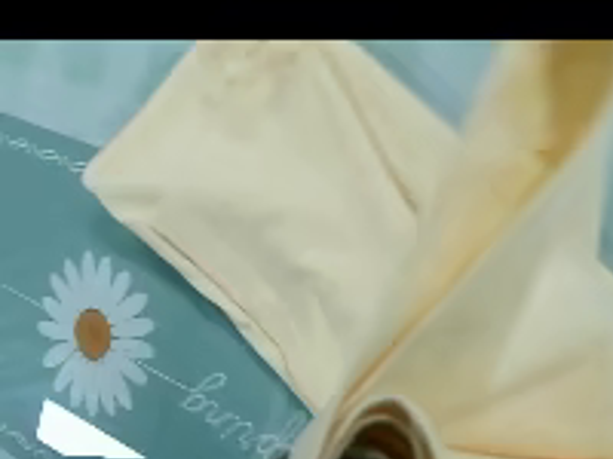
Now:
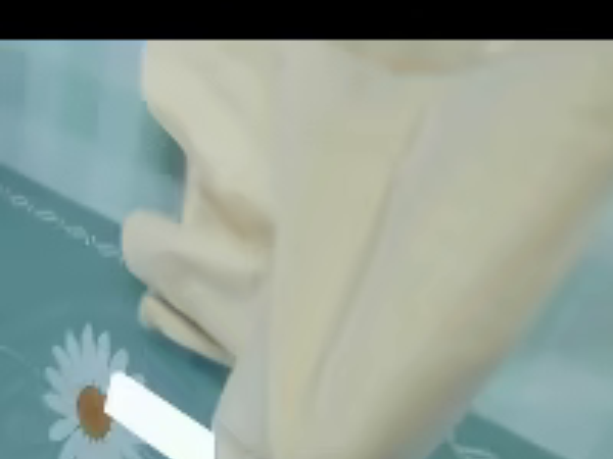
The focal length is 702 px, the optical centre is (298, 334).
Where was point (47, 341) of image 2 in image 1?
[45, 269]
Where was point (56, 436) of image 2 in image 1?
[51, 362]
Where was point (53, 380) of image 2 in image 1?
[51, 310]
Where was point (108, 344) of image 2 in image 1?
[109, 268]
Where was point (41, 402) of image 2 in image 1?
[36, 329]
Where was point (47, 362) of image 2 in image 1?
[45, 292]
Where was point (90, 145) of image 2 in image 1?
[102, 77]
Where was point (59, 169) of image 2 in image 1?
[69, 103]
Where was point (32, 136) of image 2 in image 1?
[41, 74]
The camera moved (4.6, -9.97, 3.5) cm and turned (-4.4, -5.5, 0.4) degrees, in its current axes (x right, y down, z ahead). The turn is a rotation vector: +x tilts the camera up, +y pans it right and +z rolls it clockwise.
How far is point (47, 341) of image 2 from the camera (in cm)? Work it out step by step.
In image 1: (45, 269)
Lens distortion: small
Corrected for the turn = (45, 269) rotated by (4.4, 5.5, -0.4) degrees = (116, 218)
Parallax in y = 218 − 341 = -123 px
Pixels from centre = 218 − 334 = -116 px
Depth = (focal length × move down − pixels from centre × move ahead) / parallax = (702 × (-9.97) − (-116) × 3.5) / (-123) = (-6998.94 − (-406)) / (-123) = -6592.94 / (-123) = 53.6 cm
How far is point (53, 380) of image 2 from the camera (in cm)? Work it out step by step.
In image 1: (51, 310)
Lens distortion: small
Corrected for the turn = (51, 310) rotated by (4.4, 5.5, -0.4) degrees = (123, 259)
Parallax in y = 259 − 380 = -121 px
Pixels from centre = 259 − 334 = -75 px
Depth = (focal length × move down − pixels from centre × move ahead) / parallax = (702 × (-9.97) − (-75) × 3.5) / (-121) = (-6998.94 − (-262.5)) / (-121) = -6736.44 / (-121) = 55.7 cm
